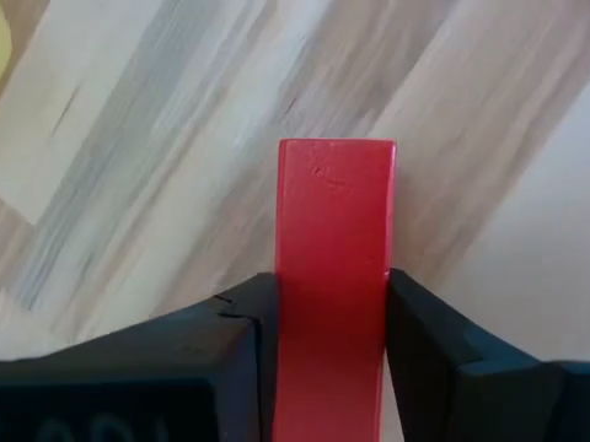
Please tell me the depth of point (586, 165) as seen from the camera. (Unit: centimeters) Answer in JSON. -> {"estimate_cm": 11}
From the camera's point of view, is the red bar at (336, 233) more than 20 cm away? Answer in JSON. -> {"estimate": false}
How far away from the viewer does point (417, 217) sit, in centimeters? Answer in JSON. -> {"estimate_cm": 12}
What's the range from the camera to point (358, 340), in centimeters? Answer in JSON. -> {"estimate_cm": 10}
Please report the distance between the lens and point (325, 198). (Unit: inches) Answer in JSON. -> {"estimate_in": 4}
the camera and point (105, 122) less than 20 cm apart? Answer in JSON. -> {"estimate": true}
